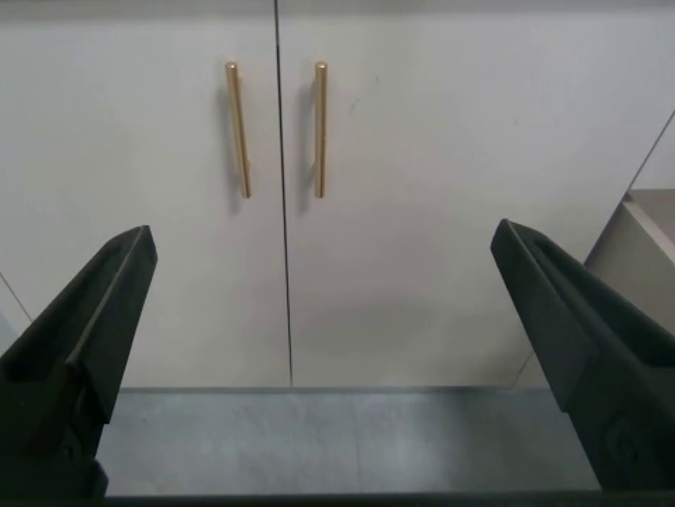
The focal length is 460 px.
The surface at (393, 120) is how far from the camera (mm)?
~452 mm
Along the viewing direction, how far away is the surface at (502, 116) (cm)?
~46 cm
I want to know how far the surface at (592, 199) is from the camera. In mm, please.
~545 mm
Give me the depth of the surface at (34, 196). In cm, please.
~49 cm
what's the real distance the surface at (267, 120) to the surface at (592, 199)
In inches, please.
~15 in
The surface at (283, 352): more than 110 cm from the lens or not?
no
